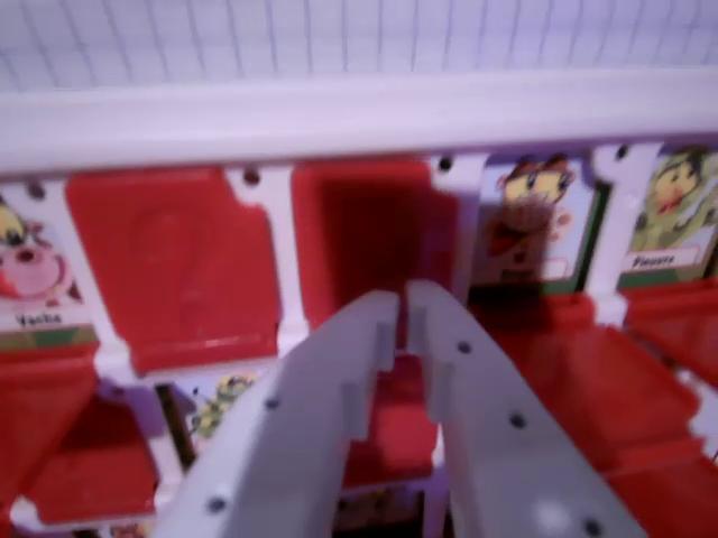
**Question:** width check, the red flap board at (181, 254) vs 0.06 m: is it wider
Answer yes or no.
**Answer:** no

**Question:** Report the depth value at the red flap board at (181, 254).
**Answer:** Roughly 2.5 in from the viewpoint.

